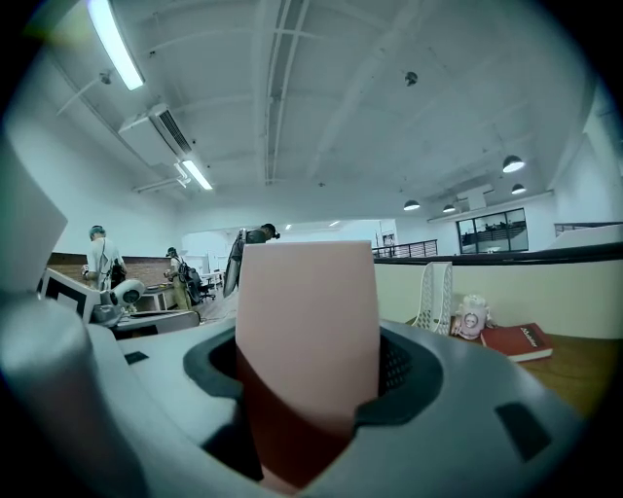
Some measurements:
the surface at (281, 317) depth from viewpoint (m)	0.1
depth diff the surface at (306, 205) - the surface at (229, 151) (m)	1.9
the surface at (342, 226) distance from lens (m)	5.8
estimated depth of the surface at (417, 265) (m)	0.7
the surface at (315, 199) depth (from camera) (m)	4.5
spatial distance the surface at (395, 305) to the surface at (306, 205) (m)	4.0
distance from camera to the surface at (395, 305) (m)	0.9
